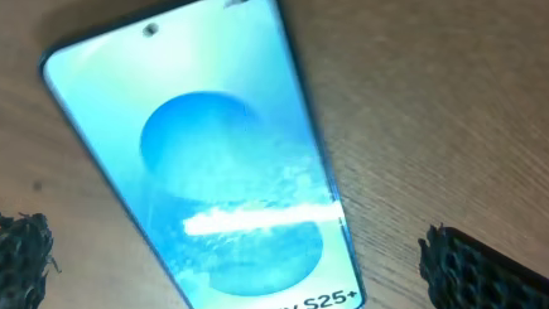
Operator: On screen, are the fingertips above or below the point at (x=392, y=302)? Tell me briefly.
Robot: In the 2D image, the fingertips are above the point at (x=392, y=302).
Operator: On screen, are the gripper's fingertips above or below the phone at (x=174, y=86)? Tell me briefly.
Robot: In the image, the gripper's fingertips are below the phone at (x=174, y=86).
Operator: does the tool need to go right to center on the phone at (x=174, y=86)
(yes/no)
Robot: no
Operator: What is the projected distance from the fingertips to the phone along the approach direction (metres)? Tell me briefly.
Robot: The phone is 0.047 m ahead.
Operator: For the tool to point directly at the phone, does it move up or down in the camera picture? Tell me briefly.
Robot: Needs to go up.
